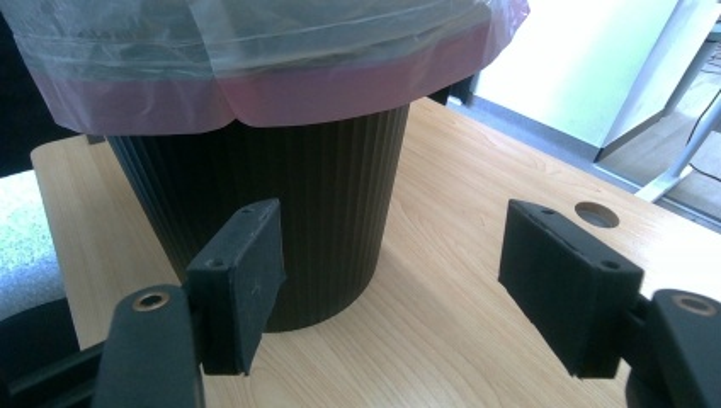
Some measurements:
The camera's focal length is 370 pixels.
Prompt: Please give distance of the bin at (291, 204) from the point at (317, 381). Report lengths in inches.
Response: about 5.9 inches

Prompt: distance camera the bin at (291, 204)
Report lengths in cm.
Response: about 21.4 centimeters

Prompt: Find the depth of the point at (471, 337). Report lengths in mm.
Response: about 314 millimeters

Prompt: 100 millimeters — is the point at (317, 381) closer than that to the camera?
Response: no

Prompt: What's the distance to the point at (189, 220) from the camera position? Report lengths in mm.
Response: about 216 millimeters

